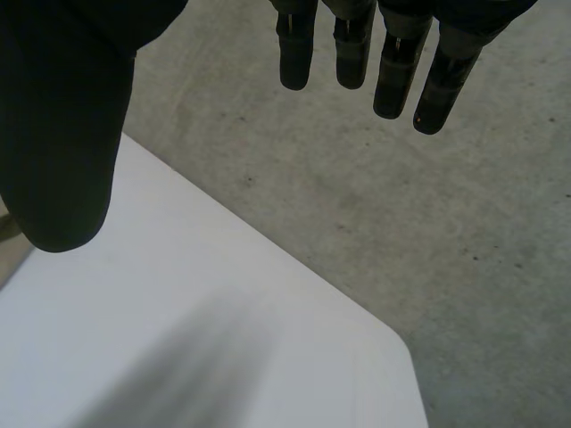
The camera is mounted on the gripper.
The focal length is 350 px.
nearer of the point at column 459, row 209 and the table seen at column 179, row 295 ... the table seen at column 179, row 295
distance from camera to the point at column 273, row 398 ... 35.5 cm
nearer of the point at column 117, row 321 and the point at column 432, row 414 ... the point at column 117, row 321
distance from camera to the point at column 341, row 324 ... 58.9 cm
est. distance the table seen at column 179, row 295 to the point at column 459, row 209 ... 50.3 cm
